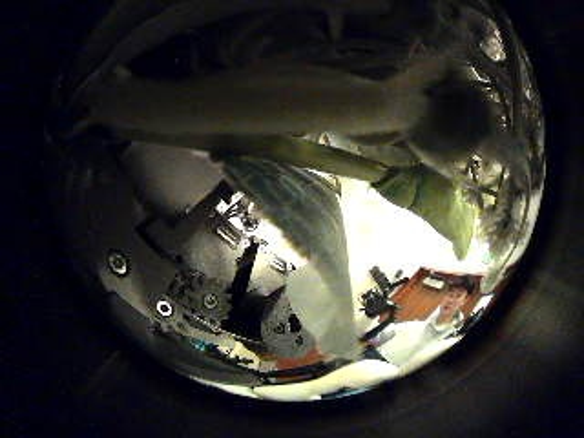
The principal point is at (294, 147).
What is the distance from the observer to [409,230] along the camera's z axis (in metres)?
1.107

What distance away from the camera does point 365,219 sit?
1.191 metres

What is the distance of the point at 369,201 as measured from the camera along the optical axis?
50.38 inches
